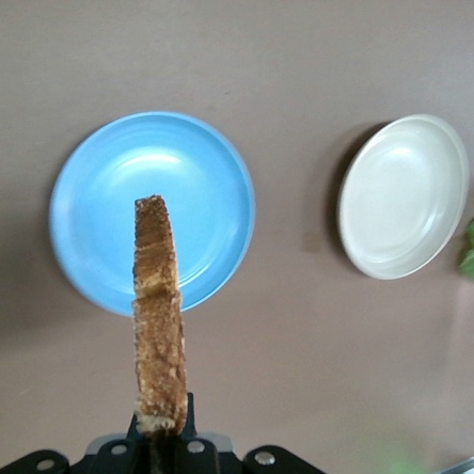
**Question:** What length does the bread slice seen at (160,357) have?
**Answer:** 3.3 in

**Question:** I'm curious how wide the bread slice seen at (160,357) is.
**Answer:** 0.6 in

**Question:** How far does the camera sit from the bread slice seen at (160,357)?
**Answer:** 4.9 in

